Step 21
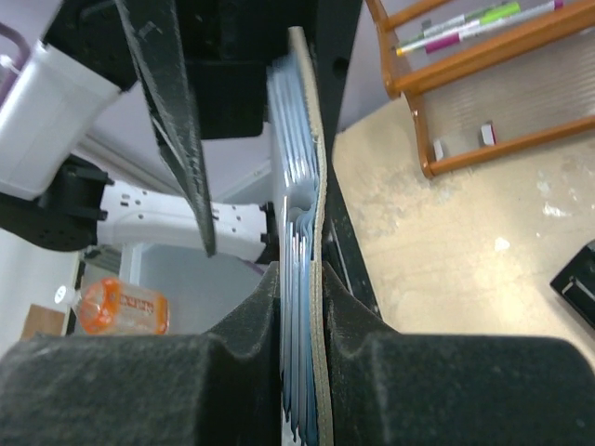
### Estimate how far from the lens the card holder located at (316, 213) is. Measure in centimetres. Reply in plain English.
I'd estimate 10.9 centimeters.

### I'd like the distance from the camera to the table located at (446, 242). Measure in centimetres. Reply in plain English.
50.1 centimeters or so.

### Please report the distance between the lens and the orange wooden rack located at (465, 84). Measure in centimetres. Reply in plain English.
The depth is 58.4 centimeters.

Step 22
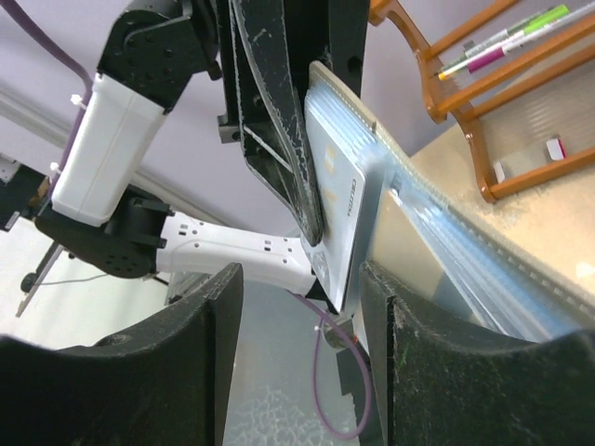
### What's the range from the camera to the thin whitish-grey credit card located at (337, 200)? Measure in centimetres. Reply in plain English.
The camera is 14.8 centimeters from the thin whitish-grey credit card located at (337, 200).

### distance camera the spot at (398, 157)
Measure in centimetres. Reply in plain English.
About 11.7 centimeters from the camera.

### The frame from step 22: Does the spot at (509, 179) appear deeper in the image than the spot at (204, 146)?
no

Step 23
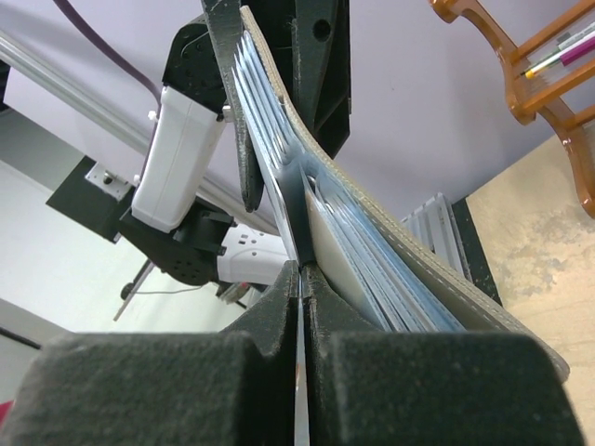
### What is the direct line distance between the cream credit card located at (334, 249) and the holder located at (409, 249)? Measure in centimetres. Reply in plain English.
My estimate is 2.4 centimeters.

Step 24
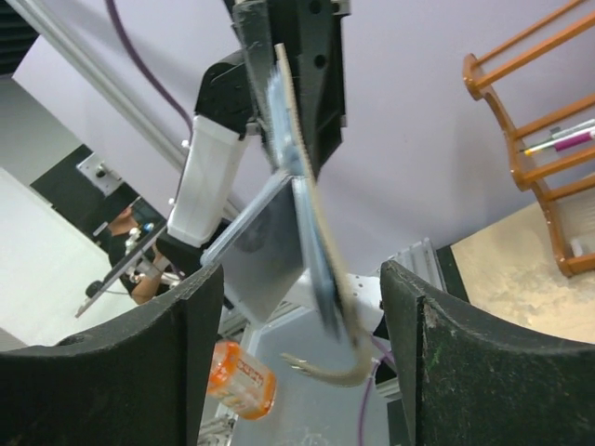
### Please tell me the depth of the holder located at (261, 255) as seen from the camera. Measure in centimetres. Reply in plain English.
Close to 16.5 centimeters.

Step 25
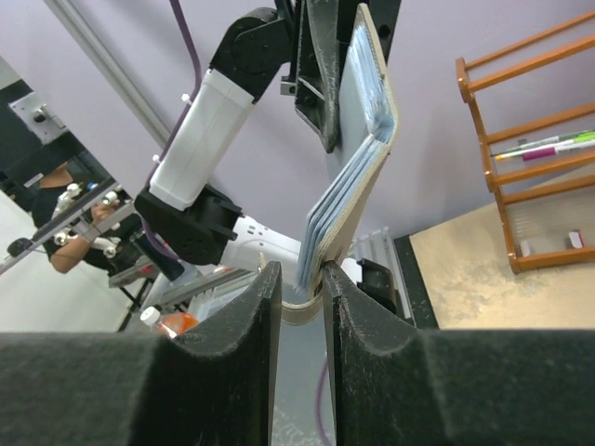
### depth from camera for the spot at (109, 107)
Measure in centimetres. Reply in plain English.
That's 85.5 centimeters.

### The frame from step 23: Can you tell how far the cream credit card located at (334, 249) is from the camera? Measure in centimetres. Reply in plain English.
Roughly 11.9 centimeters from the viewpoint.

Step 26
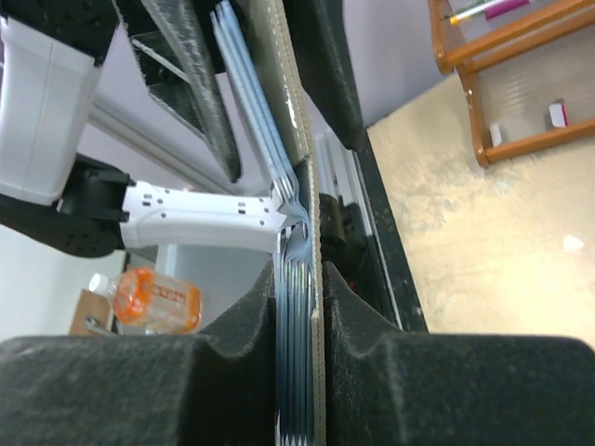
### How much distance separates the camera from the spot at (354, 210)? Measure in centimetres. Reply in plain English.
59.6 centimeters from the camera.

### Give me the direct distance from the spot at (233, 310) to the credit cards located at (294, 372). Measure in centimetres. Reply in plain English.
Straight line: 2.2 centimeters.

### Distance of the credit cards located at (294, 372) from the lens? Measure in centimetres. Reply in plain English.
It's about 9.2 centimeters away.

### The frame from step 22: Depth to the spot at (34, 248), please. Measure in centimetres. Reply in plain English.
Somewhere near 256.2 centimeters.

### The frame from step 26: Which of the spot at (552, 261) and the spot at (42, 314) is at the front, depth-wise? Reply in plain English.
That's the spot at (552, 261).

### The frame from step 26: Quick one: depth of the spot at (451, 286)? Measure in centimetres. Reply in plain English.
Estimated at 45.2 centimeters.

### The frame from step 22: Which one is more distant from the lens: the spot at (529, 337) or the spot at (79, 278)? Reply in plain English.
The spot at (79, 278) is the more distant one.

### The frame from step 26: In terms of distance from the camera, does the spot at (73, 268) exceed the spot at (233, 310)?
yes

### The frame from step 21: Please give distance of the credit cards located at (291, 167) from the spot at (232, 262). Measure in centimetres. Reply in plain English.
They're about 62.1 centimeters apart.

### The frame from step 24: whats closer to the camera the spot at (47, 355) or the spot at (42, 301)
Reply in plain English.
The spot at (47, 355), it seems.

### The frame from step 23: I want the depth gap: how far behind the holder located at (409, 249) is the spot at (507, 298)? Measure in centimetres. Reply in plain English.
35.6 centimeters behind.

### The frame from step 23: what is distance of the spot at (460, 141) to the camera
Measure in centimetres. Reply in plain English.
About 63.5 centimeters from the camera.

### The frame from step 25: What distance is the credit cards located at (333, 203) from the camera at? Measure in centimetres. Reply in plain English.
Its depth is about 15.0 centimeters.

